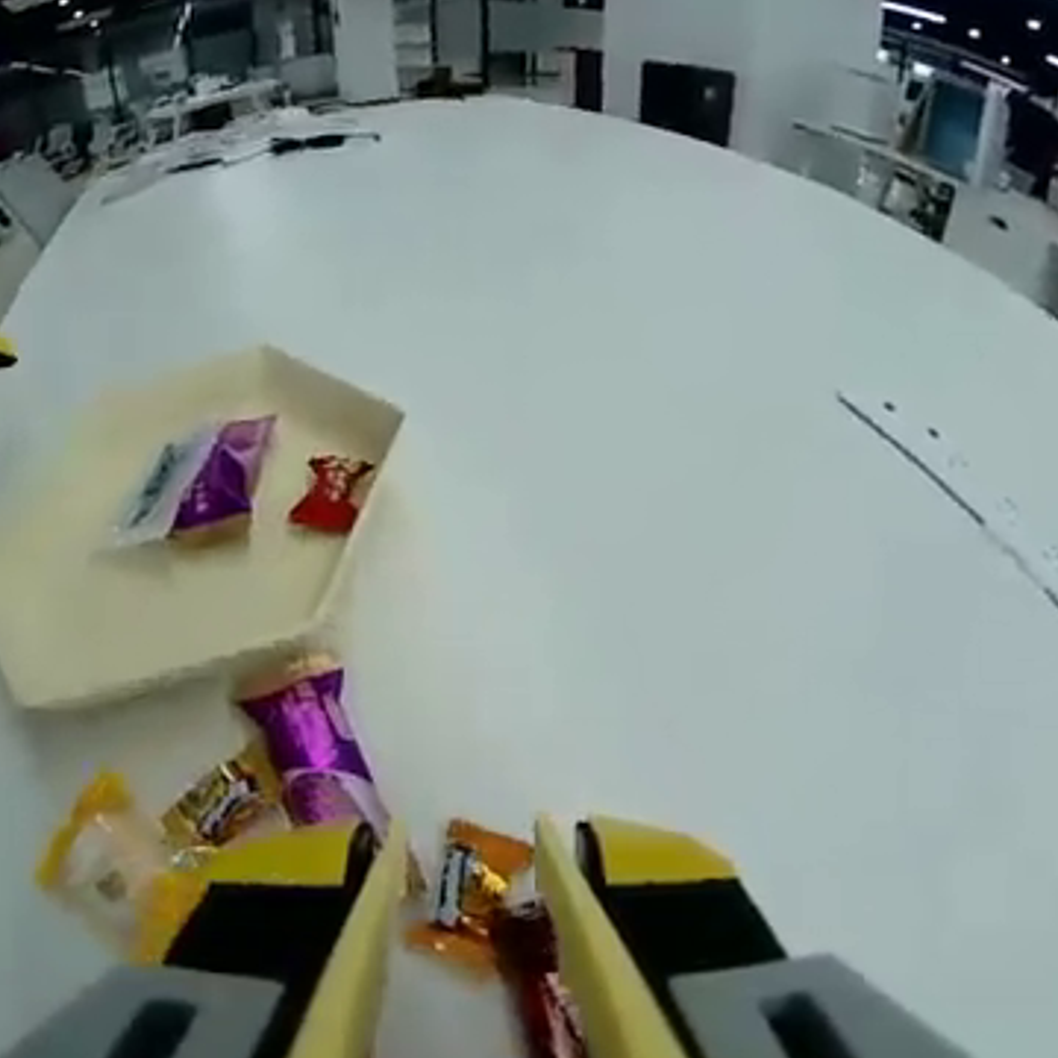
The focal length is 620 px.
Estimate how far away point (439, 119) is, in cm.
110.2
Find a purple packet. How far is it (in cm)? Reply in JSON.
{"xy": [216, 504], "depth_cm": 24.9}
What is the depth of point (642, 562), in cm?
25.0
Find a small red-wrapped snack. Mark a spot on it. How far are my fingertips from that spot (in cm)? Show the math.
Where the fingertips would meet: at (531, 809), depth ≈ 12.8 cm
Small red-wrapped snack: at (327, 506), depth ≈ 25.5 cm
Ahead = object depth - fingertip depth = 25.5 - 12.8 = 12.7 cm
Right of the fingertips ≈ -7.5 cm
Down from the fingertips ≈ -7.6 cm
Distance = √(ahead² + right² + down²) = √(12.7² + (-7.5)² + (-7.6)²) = 16.6 cm
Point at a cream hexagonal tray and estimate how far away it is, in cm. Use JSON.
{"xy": [92, 621], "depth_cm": 23.0}
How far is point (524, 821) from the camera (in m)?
0.181
